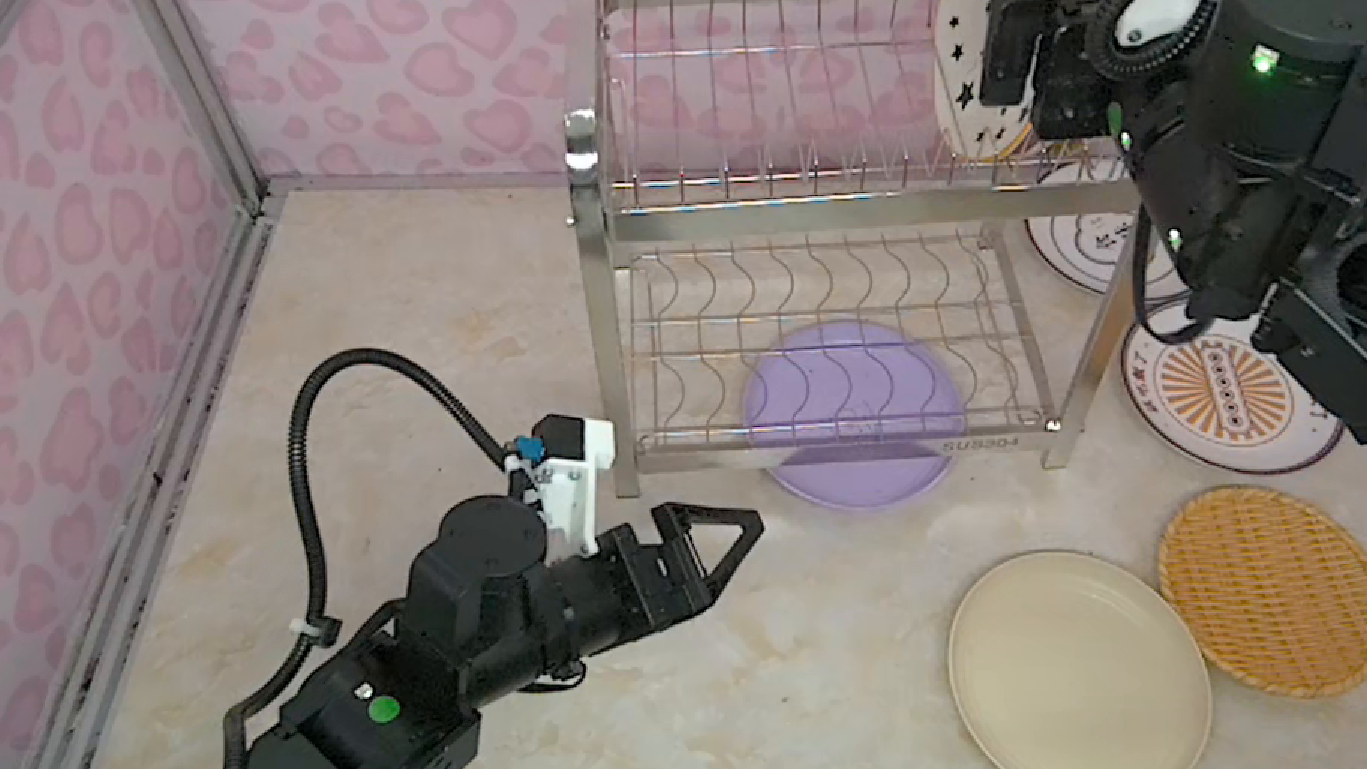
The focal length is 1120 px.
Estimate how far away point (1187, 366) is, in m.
1.066
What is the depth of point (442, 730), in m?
0.572
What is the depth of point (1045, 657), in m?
0.872
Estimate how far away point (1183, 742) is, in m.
0.836
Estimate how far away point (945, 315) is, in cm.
106.6
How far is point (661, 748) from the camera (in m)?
0.852
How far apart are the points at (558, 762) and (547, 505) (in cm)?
26.9
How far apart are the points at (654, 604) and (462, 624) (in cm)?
12.5
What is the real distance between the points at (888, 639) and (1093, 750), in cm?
17.0
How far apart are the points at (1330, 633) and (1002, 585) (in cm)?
25.8
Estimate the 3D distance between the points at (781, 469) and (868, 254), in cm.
25.3
